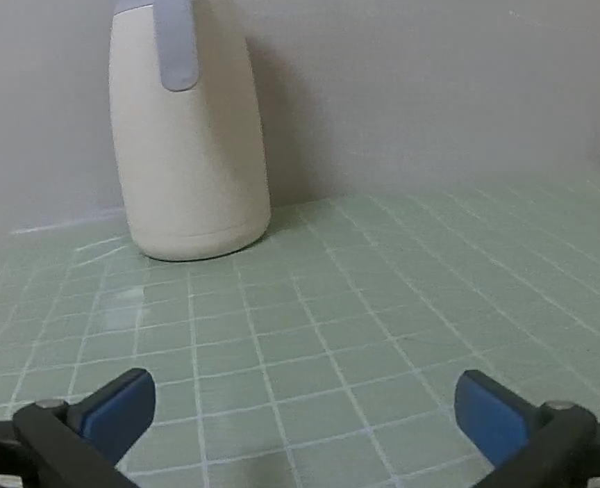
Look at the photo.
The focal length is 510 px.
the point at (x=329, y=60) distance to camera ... 50.3 cm.
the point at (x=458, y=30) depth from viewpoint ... 51.6 cm.
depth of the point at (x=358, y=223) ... 46.4 cm.
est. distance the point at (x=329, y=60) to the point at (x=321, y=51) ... 1.3 cm.
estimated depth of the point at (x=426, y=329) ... 28.5 cm.
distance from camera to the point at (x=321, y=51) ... 49.9 cm.
